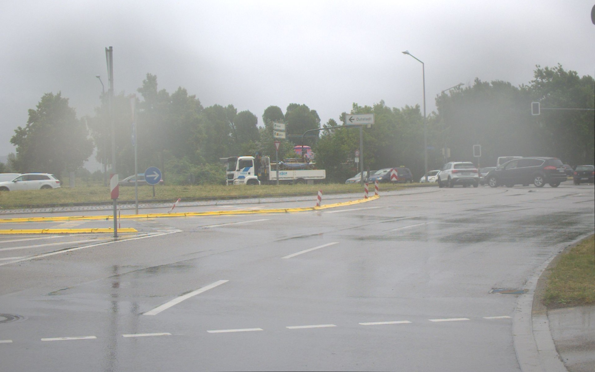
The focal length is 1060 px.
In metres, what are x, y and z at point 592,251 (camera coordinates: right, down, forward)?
(4.37, 1.02, 15.65)

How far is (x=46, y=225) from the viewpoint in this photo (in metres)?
24.4

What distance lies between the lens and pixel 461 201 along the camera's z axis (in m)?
33.5

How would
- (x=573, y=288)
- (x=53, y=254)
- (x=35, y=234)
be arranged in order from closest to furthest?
(x=573, y=288) → (x=53, y=254) → (x=35, y=234)

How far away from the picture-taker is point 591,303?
1094cm

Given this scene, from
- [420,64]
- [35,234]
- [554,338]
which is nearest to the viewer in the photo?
[554,338]

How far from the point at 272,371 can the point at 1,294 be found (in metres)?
5.30

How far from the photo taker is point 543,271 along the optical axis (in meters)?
14.4

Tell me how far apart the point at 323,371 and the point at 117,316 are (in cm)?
1347

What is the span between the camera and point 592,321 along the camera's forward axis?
1066 centimetres

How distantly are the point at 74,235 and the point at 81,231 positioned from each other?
22.9 inches

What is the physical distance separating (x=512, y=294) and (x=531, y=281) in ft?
3.84

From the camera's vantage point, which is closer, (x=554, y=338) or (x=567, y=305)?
(x=554, y=338)

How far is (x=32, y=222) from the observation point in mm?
25681

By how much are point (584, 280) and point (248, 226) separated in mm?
11799

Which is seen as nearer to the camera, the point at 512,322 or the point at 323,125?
the point at 512,322

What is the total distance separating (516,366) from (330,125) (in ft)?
124

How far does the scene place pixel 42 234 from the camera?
21.8 metres

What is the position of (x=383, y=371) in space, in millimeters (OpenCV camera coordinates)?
(649, 1389, 7855)

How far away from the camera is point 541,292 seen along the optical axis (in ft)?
41.1

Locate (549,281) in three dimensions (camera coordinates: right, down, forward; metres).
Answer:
(2.93, 1.13, 12.24)

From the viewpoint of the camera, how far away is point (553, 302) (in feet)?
36.2

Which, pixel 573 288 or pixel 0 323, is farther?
pixel 573 288
